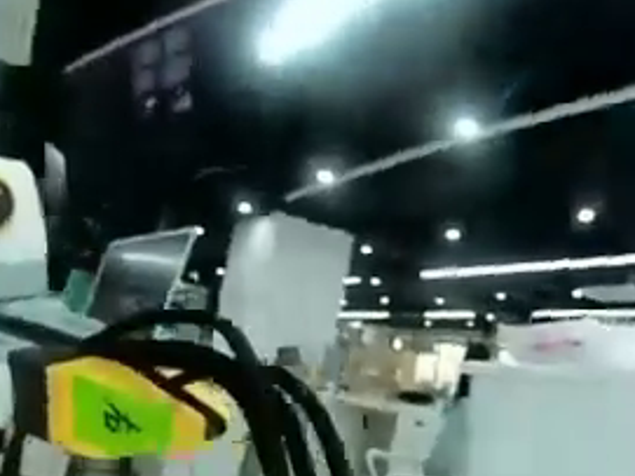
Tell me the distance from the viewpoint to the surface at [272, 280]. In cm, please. 528.6
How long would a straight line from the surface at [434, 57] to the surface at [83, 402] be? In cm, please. 320.6
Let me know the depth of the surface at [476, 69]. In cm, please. 296.8
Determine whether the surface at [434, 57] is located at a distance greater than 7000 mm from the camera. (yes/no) no
